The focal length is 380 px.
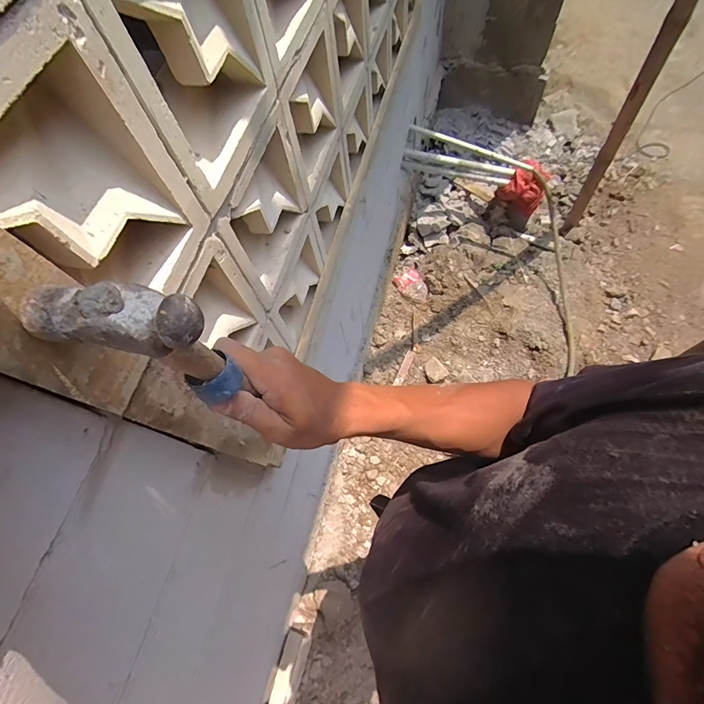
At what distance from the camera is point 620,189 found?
174.5 cm

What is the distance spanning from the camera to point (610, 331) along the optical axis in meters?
1.499

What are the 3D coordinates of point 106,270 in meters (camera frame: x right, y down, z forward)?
(-0.210, -0.069, 0.328)

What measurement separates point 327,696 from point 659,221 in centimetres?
213.5

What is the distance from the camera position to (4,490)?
23.3cm

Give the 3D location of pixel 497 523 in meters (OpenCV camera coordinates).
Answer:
(0.090, 0.106, 0.238)

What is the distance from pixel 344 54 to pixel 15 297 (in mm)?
672

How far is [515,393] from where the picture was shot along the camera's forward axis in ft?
1.332

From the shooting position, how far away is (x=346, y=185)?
804 mm

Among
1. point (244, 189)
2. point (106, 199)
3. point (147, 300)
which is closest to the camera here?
point (147, 300)

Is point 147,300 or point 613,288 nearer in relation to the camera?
point 147,300

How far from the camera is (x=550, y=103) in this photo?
2.102m

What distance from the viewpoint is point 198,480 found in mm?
460

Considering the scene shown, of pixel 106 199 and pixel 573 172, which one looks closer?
pixel 106 199

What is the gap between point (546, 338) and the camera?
1.461 m

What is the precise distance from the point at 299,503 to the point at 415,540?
723 millimetres

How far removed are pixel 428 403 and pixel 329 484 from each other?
3.483 ft

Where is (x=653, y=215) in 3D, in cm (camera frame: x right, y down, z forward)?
(128.3, -58.2, 163.6)

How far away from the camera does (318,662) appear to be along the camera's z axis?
114.7cm

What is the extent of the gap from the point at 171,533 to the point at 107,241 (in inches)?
12.47

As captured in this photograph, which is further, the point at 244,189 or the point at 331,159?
the point at 331,159

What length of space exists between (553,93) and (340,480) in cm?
233.5

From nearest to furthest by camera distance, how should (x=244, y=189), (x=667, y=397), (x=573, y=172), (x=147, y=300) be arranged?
(x=147, y=300)
(x=667, y=397)
(x=244, y=189)
(x=573, y=172)
